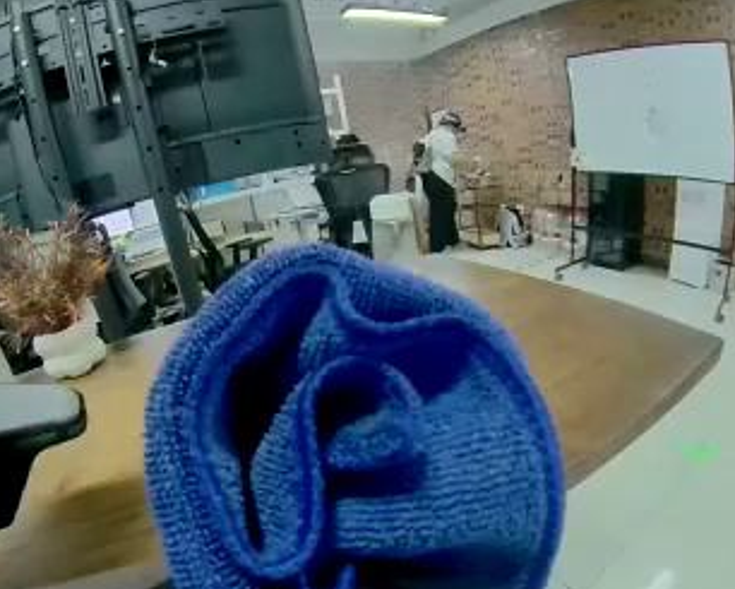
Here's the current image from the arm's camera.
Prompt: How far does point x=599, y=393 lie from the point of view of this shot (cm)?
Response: 30.9cm

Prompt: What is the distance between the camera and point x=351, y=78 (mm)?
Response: 4103mm

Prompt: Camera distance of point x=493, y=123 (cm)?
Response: 406.9cm

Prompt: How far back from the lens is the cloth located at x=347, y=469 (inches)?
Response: 2.9in

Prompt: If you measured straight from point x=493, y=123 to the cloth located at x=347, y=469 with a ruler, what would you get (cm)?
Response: 468.4cm

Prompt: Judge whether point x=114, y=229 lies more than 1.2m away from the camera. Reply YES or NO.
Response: YES

